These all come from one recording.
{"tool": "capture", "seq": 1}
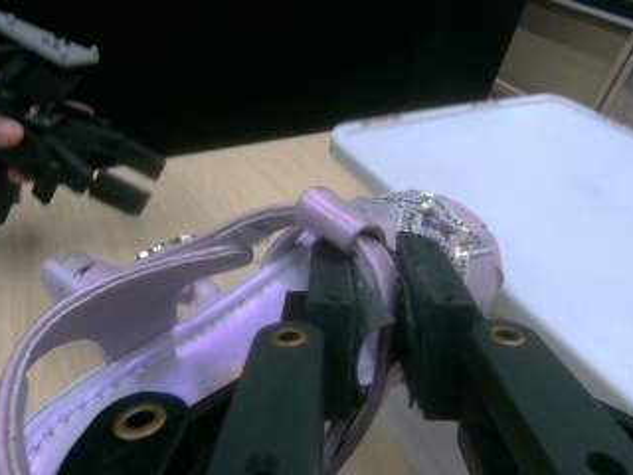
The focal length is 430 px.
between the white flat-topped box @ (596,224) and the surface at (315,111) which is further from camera surface at (315,111)
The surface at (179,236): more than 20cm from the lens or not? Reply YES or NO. YES
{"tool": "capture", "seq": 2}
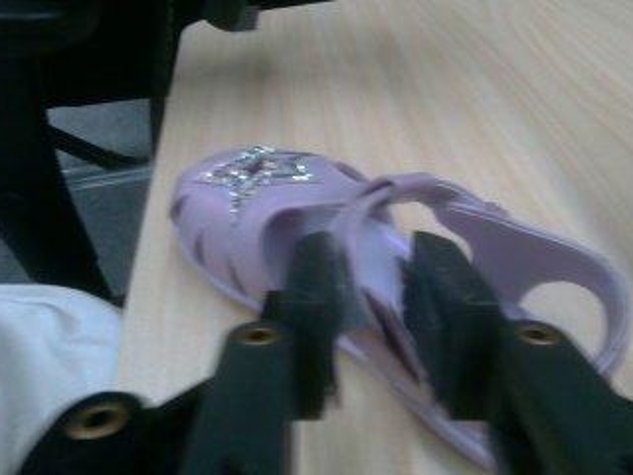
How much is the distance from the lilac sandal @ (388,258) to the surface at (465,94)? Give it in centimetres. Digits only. 18.6
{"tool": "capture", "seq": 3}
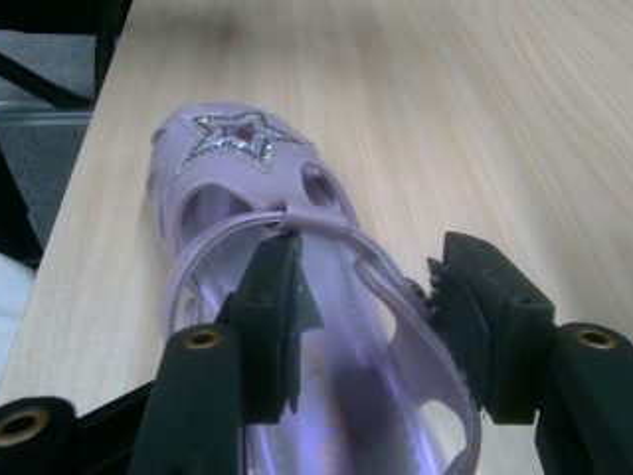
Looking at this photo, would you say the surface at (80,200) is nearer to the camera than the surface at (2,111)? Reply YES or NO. YES
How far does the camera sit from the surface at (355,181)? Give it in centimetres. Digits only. 20.3
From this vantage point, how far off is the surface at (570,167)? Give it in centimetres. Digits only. 21.3
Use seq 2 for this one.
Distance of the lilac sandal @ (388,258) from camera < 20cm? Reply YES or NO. YES
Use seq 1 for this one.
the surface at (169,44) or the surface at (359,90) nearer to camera surface at (169,44)
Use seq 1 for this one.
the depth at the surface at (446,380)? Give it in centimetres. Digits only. 7.9
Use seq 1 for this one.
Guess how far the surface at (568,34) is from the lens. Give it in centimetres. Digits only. 155.0
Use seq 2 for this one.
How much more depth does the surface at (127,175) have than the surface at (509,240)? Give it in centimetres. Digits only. 112.2
